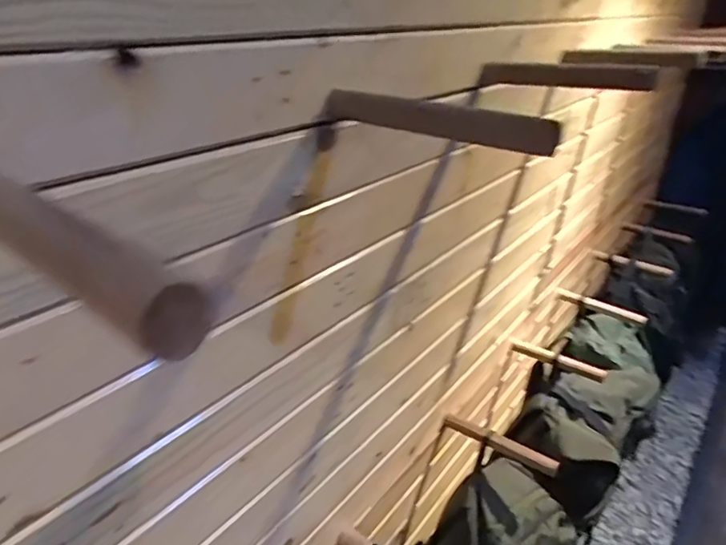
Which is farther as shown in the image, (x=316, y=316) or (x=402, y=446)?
(x=402, y=446)

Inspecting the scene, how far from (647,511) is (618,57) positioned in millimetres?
1481

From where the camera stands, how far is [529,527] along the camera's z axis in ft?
2.843

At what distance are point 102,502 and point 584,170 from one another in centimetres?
120.7

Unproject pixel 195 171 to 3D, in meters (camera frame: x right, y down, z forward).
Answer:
(-0.123, -0.074, 0.382)

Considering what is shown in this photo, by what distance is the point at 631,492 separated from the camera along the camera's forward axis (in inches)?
68.08

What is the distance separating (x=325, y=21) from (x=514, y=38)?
12.99 inches

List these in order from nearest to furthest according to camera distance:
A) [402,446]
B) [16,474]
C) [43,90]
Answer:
[43,90], [16,474], [402,446]

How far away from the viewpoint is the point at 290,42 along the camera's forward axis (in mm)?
410

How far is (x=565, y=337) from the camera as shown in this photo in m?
1.283

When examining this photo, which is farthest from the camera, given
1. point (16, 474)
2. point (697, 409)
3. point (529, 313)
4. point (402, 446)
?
point (697, 409)

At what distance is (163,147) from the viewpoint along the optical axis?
363 millimetres

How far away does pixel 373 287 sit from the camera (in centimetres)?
60.4

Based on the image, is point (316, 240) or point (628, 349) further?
point (628, 349)

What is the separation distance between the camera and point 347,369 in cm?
62.9

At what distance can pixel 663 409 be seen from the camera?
82.75 inches

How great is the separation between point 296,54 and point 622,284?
4.430 feet

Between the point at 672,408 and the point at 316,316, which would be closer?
the point at 316,316

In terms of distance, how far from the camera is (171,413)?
0.438 metres

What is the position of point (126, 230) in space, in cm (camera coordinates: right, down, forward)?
(-15.9, -2.8, 35.0)

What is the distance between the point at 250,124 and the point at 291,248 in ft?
0.401

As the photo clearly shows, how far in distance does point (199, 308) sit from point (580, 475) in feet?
3.164

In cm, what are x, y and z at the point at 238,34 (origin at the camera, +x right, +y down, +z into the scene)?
(-9.2, -17.6, 38.5)
